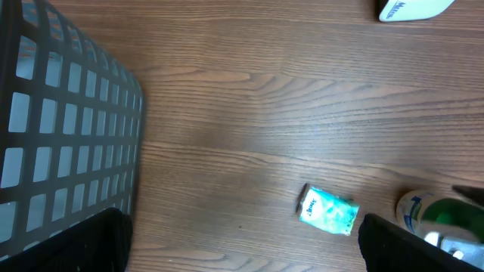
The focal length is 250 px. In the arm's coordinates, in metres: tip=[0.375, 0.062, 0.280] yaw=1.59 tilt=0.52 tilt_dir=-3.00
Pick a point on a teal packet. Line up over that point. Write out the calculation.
Teal packet: pixel (328, 211)
Where the gripper would land: (254, 169)
Gap right in the image ~ 0.104 m
Gap up in the image ~ -0.056 m
Image right, in the arm's axes = (cos(yaw), sin(yaw)) = (cos(1.59), sin(1.59)) = (-0.019, 1.000)
Image up, in the arm's axes = (-sin(yaw), cos(yaw)) = (-1.000, -0.019)
Move = gap right * image right + gap up * image up = 0.104 * (-0.019, 1.000) + (-0.056) * (-1.000, -0.019) = (0.054, 0.105) m
New position = tip + move = (0.375, 0.062) + (0.054, 0.105) = (0.429, 0.167) m
Distance to move = sqrt(0.054**2 + 0.105**2) = 0.118 m
Lined up before the move (within 0.02 m)? 0.118 >= 0.02, so no
